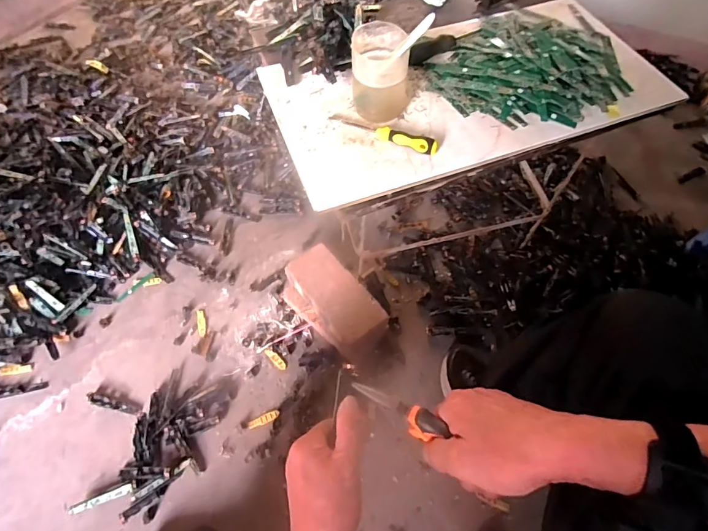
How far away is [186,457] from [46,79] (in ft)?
3.631

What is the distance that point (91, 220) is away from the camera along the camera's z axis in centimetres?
91.0

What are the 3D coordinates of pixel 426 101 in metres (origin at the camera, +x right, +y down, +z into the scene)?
(0.107, -0.242, 0.595)

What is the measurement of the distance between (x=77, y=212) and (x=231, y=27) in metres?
0.799

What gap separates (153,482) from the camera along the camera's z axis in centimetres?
73.5

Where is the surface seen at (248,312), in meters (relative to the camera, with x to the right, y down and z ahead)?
(-0.224, 0.099, 0.903)

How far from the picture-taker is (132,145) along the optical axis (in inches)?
41.58

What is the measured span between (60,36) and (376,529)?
1576 mm

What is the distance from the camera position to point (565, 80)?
1.897ft

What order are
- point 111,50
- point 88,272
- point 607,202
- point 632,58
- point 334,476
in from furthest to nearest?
point 111,50, point 607,202, point 88,272, point 632,58, point 334,476

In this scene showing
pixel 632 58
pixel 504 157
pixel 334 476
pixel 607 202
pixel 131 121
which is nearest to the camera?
pixel 334 476

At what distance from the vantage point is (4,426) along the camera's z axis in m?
0.788

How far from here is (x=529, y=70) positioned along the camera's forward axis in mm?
565

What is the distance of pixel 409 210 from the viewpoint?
1039mm

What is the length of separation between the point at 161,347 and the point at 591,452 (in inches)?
31.66

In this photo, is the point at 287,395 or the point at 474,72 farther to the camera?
the point at 287,395

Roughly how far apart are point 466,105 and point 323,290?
0.437 metres

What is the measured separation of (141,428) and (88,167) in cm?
63.5

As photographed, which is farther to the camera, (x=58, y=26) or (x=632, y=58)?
(x=58, y=26)

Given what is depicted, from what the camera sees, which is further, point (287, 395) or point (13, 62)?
point (13, 62)

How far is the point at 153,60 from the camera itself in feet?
4.051

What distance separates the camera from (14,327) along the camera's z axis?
841 mm

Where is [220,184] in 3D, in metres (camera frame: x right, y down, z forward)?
(-0.334, -0.205, 1.033)
